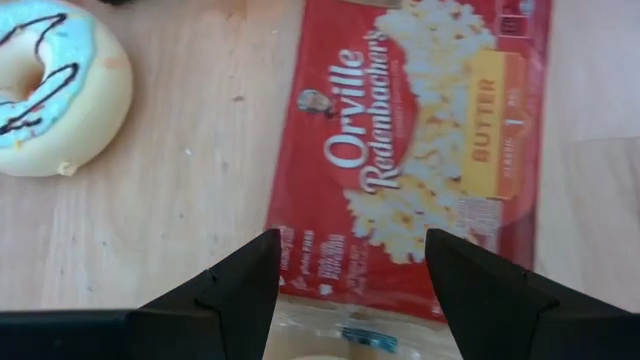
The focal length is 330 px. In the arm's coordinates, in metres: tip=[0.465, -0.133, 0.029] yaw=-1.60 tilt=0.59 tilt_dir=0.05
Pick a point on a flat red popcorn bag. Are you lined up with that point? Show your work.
Flat red popcorn bag: pixel (420, 150)
Spot straight below the gripper: (351, 242)
Error right in the picture ≈ 0.029 m
Error up in the picture ≈ 0.037 m
Picture right, in the arm's axes = (cos(yaw), sin(yaw)) = (cos(-1.60), sin(-1.60)) = (-0.029, -1.000)
Picture up, in the arm's axes = (-sin(yaw), cos(yaw)) = (1.000, -0.029)
Move = error right × picture right + error up × picture up = 0.029 × (-0.029, -1.000) + 0.037 × (1.000, -0.029) = (0.036, -0.030) m
New position = tip + move = (0.465, -0.133) + (0.036, -0.030) = (0.501, -0.163) m
Length of the move = √(0.036² + (-0.030)²) = 0.047 m
Lined up (within 0.02 m)? 0.047 ≥ 0.02, so no
